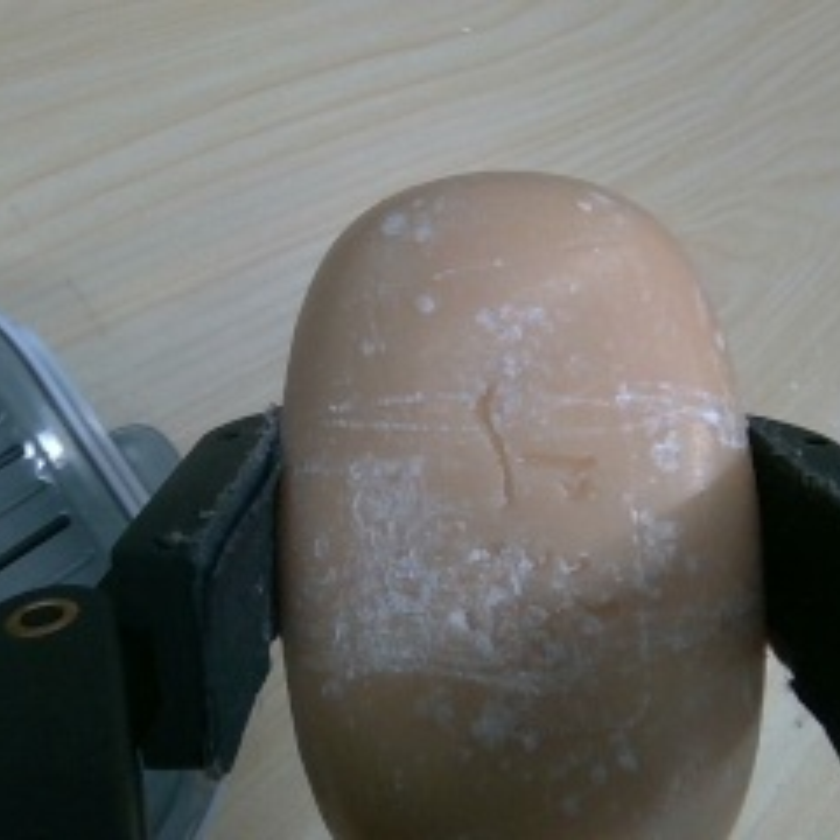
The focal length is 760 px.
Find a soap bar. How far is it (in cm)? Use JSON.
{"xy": [523, 617], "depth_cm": 7.3}
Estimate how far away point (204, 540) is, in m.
0.068
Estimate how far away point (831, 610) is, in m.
0.076
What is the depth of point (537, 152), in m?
0.268
